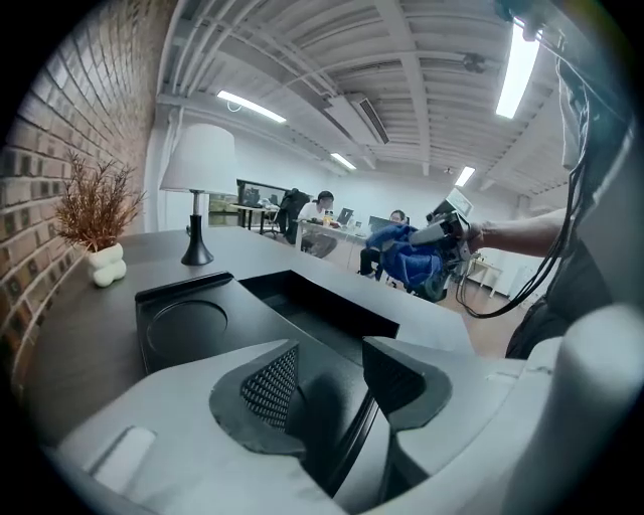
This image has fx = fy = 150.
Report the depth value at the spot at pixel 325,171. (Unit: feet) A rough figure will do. Estimated at 16 feet.
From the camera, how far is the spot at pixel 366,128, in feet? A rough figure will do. Estimated at 7 feet.
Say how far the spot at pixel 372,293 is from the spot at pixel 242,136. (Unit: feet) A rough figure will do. I'd say 13 feet.
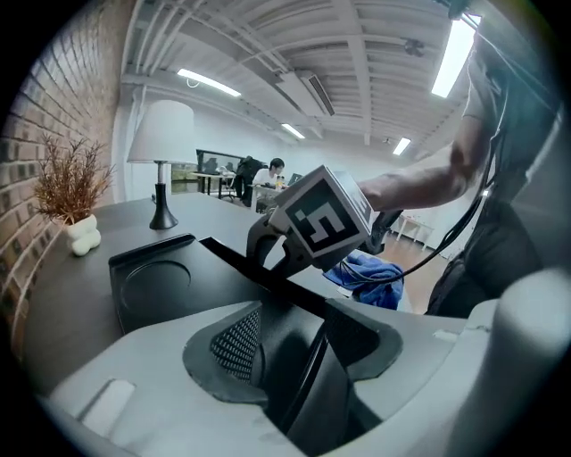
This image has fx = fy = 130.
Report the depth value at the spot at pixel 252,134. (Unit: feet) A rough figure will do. Estimated at 12 feet.
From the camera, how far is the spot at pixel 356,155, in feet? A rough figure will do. Estimated at 12 feet.
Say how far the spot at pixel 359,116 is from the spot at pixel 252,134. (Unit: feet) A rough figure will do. I'd say 10 feet.
